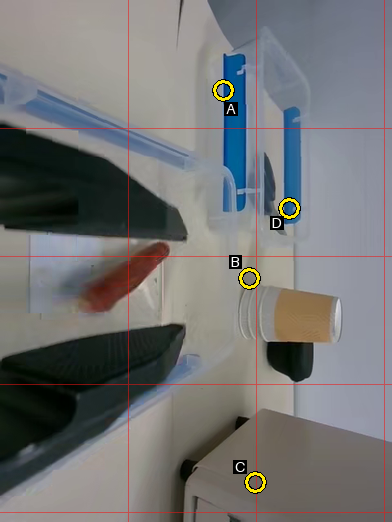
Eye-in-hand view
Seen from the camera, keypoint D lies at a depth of 456 mm.
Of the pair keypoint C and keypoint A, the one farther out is keypoint A.
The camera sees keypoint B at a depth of 441 mm.
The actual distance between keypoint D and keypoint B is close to 116 mm.
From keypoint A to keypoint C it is 359 mm.
